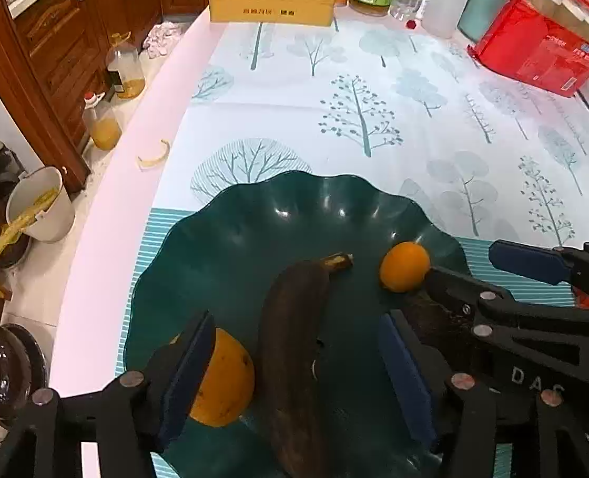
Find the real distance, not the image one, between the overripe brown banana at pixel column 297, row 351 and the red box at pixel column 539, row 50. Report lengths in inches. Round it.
~22 inches.
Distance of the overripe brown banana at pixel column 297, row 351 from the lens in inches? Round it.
~6 inches.
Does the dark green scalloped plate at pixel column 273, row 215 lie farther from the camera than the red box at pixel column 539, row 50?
Nope.
